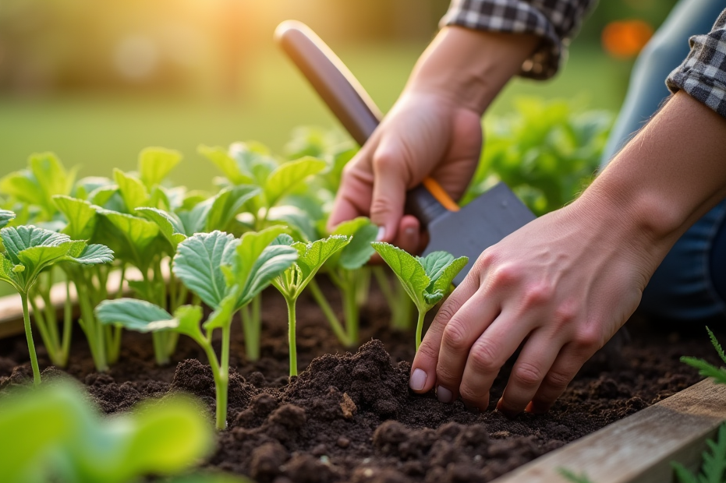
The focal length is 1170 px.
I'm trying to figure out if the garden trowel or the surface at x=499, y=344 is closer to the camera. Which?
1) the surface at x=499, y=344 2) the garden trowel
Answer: 1
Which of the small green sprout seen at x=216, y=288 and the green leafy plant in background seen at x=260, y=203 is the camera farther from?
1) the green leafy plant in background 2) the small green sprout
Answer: 1
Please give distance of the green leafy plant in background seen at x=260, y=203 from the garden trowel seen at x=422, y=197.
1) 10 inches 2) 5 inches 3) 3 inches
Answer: 2
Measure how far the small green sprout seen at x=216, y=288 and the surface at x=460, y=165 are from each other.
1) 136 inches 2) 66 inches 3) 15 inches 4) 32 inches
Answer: 3
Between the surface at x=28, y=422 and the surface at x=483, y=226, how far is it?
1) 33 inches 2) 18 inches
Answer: 2
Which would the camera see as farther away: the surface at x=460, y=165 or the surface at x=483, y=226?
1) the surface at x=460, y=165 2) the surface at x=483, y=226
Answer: 1
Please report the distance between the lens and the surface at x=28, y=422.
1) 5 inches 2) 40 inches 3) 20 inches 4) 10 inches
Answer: 3
